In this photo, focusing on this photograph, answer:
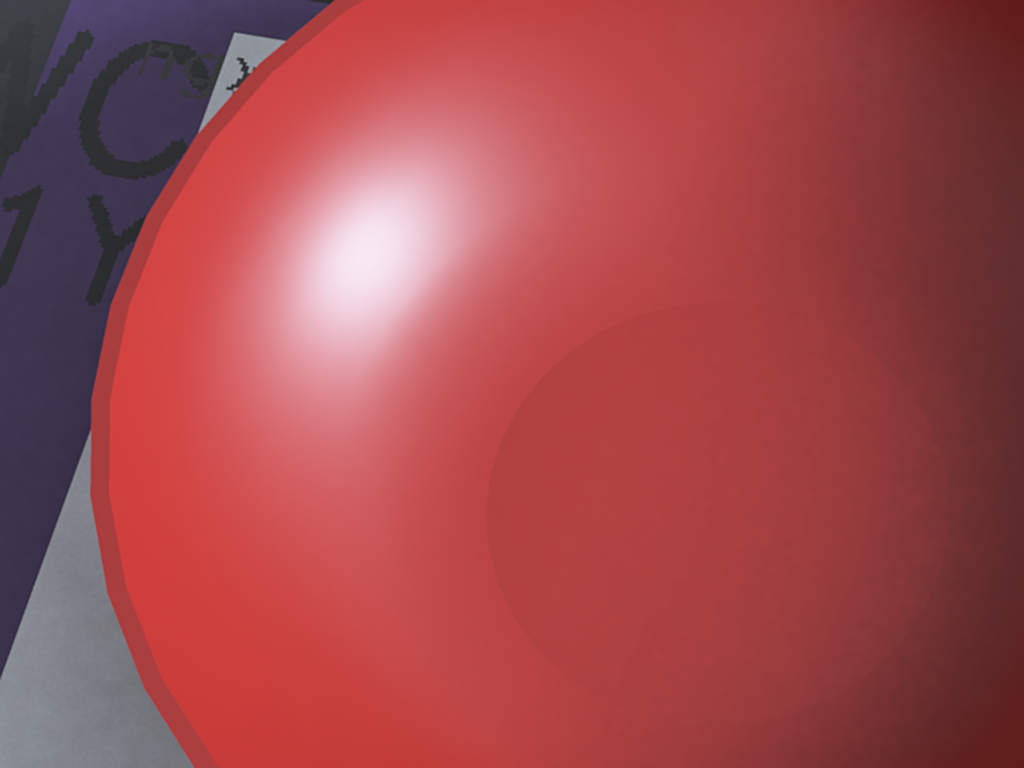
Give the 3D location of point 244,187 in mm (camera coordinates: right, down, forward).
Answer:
(-45, -33, 425)

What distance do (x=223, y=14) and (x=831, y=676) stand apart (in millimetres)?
179

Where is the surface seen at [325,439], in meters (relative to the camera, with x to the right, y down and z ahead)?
(-0.032, 0.009, 0.431)

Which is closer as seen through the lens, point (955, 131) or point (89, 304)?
point (955, 131)

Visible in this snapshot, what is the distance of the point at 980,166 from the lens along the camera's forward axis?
435 mm

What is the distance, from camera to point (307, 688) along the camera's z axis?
404 mm

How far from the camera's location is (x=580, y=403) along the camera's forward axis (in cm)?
44.0

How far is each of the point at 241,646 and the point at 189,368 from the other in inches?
1.89

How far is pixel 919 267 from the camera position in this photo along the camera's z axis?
1.446 ft

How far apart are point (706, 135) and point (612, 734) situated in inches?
4.32

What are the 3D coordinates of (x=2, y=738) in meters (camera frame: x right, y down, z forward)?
(-0.087, 0.060, 0.429)

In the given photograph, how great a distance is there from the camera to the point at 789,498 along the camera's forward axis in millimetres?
428

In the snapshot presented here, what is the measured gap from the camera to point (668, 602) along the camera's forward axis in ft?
1.384

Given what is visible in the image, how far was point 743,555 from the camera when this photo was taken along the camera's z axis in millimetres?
424

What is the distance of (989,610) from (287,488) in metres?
0.118

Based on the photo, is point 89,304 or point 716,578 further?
point 89,304

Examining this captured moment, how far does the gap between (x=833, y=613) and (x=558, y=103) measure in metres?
0.103

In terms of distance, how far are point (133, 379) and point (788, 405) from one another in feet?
0.371

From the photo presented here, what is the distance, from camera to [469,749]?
40.8 centimetres

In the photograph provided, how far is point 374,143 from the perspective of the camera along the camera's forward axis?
439 mm
